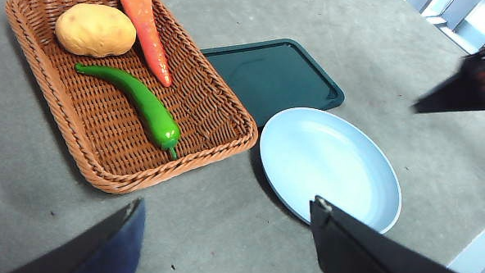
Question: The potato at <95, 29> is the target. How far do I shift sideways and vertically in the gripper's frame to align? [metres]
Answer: left by 0.158 metres and up by 0.033 metres

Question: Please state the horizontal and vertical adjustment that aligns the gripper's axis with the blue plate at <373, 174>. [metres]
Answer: right by 0.203 metres and down by 0.164 metres

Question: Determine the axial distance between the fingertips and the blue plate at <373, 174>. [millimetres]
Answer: ~356 millimetres

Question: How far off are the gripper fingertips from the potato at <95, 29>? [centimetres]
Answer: ~38.0 centimetres

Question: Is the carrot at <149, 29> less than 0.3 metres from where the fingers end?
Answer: no

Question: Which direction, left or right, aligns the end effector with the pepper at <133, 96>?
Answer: left

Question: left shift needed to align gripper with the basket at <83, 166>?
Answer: yes

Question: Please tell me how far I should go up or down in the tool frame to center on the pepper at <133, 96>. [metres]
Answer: down by 0.037 metres

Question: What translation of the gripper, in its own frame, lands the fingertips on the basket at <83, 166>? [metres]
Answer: left by 0.127 metres, down by 0.068 metres and forward by 0.179 metres

